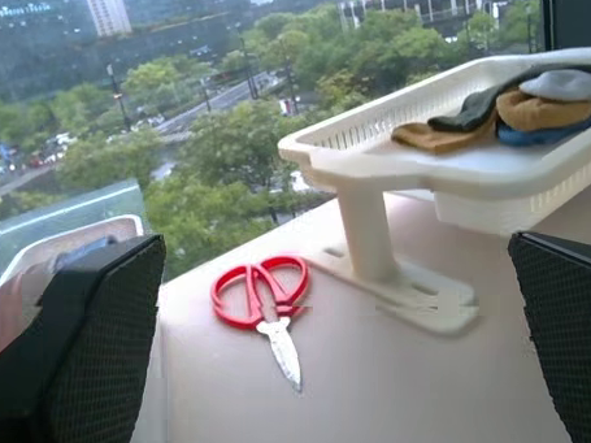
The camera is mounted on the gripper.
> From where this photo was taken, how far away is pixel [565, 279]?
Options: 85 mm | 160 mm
85 mm
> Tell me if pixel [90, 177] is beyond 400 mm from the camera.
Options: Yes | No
Yes
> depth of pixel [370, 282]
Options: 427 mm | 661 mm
427 mm
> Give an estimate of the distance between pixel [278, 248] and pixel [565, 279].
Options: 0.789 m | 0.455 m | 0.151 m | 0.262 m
0.455 m
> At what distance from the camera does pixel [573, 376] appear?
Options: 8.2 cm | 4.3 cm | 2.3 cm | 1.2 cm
8.2 cm
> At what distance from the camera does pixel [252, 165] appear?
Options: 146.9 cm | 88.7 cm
88.7 cm
